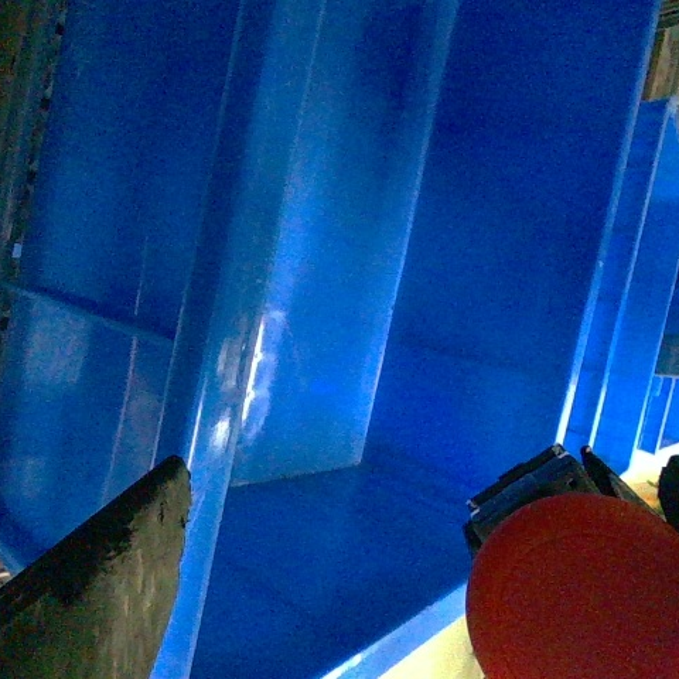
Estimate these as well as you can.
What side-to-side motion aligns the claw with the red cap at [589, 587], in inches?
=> Right by 0.8 in
